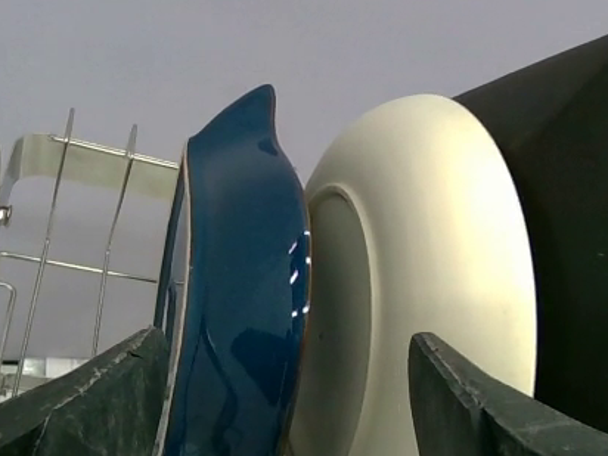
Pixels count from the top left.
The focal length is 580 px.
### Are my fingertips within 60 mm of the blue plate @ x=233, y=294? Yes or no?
Yes.

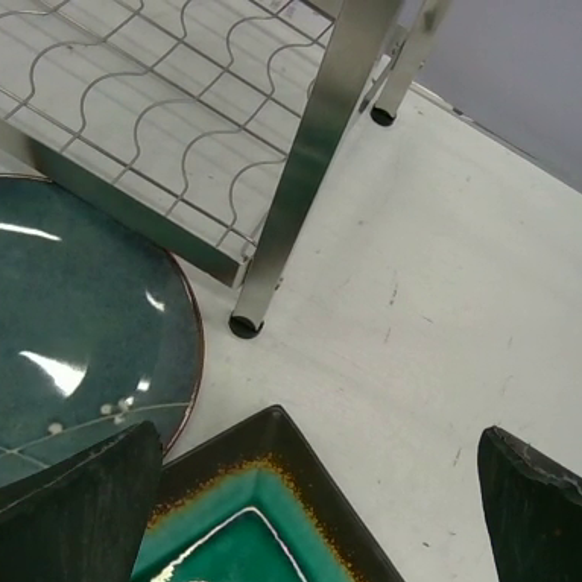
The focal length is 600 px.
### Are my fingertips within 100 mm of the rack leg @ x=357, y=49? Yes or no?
No.

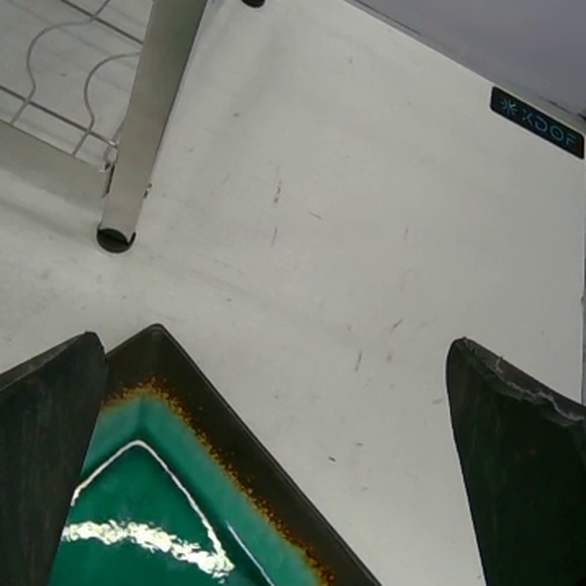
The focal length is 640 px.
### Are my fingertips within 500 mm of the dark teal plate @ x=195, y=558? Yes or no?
Yes.

